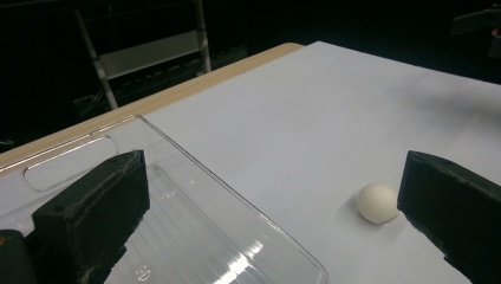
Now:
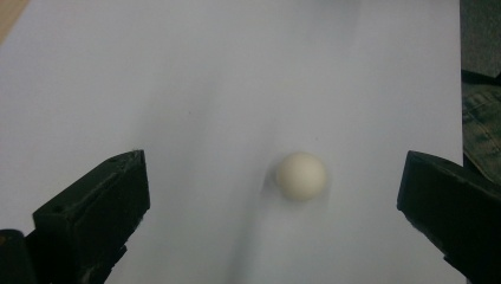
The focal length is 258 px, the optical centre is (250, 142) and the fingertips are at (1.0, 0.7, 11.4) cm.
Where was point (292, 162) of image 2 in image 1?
[370, 189]
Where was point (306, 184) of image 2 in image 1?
[379, 202]
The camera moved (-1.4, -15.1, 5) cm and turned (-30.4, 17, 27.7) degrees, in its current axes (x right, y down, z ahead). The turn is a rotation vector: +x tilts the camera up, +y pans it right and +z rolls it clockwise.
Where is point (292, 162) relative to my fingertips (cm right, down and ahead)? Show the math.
In image 1: (370, 189)
Lens distortion: small
Corrected for the turn = (370, 189) rotated by (30.4, -17, -27.7) degrees = (268, 9)
Parallax in y = 9 - 162 = -153 px
Pixels from centre = 9 - 142 = -133 px
Depth = (focal length * move down - pixels from centre * move ahead) / parallax = (258 * (-15.1) - (-133) * 5) / (-153) = (-3895.8 - (-665)) / (-153) = -3230.8 / (-153) = 21.1 cm
Right of the camera = (x - centre x) * depth / focal length = (292 - 250) * 21.1 / 258 = 3.4 cm
Down from the camera = (y - centre y) * depth / focal length = (162 - 142) * 21.1 / 258 = 1.6 cm
From the fingertips = (right, down, depth) - fingertips = (3.4, 1.6, 21.1) - (1.0, 0.7, 11.4) = (2.4, 0.9, 9.7) cm
Between the fingers? no
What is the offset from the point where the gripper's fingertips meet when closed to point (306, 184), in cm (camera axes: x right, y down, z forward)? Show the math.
In image 1: (379, 202)
Lens distortion: small
Corrected for the turn = (379, 202) rotated by (30.4, -17, -27.7) degrees = (280, 18)
Parallax in y = 18 - 184 = -166 px
Pixels from centre = 18 - 142 = -124 px
Depth = (focal length * move down - pixels from centre * move ahead) / parallax = (258 * (-15.1) - (-124) * 5) / (-166) = (-3895.8 - (-620)) / (-166) = -3275.8 / (-166) = 19.7 cm
Right of the camera = (x - centre x) * depth / focal length = (306 - 250) * 19.7 / 258 = 4.3 cm
Down from the camera = (y - centre y) * depth / focal length = (184 - 142) * 19.7 / 258 = 3.2 cm
From the fingertips = (right, down, depth) - fingertips = (4.3, 3.2, 19.7) - (1.0, 0.7, 11.4) = (3.3, 2.5, 8.3) cm
Between the fingers? no
